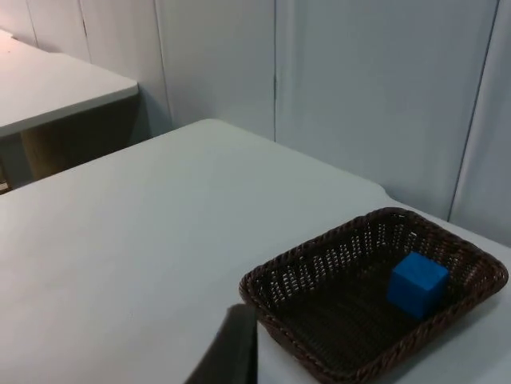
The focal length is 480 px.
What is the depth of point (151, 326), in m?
0.613
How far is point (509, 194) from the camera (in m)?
0.737
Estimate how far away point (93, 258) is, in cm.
72.8
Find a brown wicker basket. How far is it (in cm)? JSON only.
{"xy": [322, 304], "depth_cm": 62.5}
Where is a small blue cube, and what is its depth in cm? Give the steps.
Pixel: (417, 279)
Endpoints: (402, 310), (430, 260)
Apparent size = √((430 - 402)² + (310 - 260)²) = 57 px
Physical size ≈ 7.0 cm
Distance from the camera = focal length · physical size / apparent size = 480 · 7.0 / 57 = 58.9 cm
